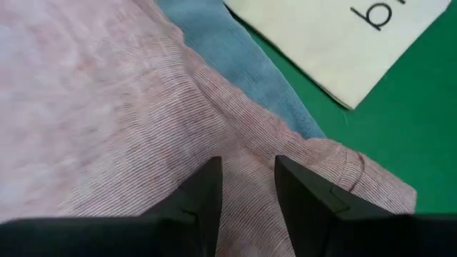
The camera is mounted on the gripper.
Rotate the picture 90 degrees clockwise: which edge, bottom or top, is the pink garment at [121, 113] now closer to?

Top.

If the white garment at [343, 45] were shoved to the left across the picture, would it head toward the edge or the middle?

The middle.

